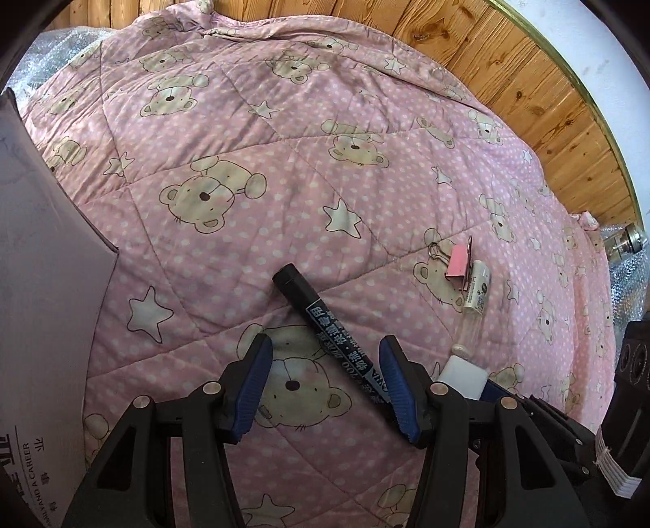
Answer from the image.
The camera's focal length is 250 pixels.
Need to know if the spot at x=280, y=415 is further from the camera than the spot at x=380, y=176. Return a boolean.

false

Taking the spot at x=311, y=325 as the reference, how far behind it is the spot at x=493, y=299 in depth in meters? Just the number.

0.051

Tell me the distance from the camera to the spot at x=356, y=116. [meters] Just the number.

0.206

Seen from the camera, which is farther off, the spot at x=260, y=395 or the spot at x=193, y=284?

spot at x=193, y=284

